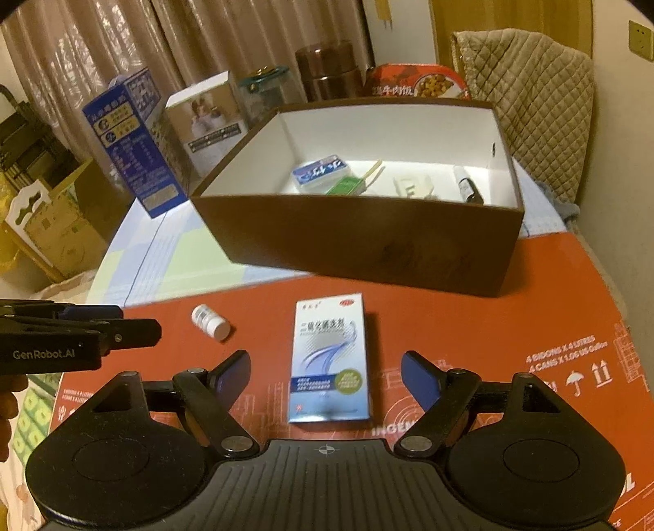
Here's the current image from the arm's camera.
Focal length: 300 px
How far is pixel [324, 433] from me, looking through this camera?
25.1 centimetres
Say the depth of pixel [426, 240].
25.9 centimetres
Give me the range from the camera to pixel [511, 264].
30.8 centimetres
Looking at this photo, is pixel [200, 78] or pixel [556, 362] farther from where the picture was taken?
pixel [200, 78]
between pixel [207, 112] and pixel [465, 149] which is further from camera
pixel [207, 112]
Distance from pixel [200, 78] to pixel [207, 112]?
96.1 centimetres
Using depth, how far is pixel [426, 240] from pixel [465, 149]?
24.9 centimetres
